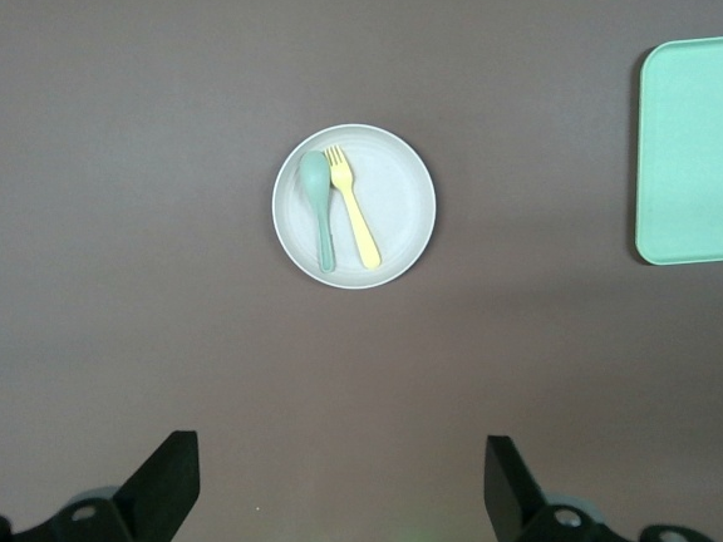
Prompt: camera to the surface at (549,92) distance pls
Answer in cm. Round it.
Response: 59 cm.

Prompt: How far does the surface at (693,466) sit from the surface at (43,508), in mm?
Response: 935 mm.

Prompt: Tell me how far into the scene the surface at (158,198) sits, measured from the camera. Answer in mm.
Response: 624 mm.

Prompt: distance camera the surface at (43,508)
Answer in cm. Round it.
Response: 71 cm.

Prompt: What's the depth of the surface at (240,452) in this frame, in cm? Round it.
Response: 68 cm.

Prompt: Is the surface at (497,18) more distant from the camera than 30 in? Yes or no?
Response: No.

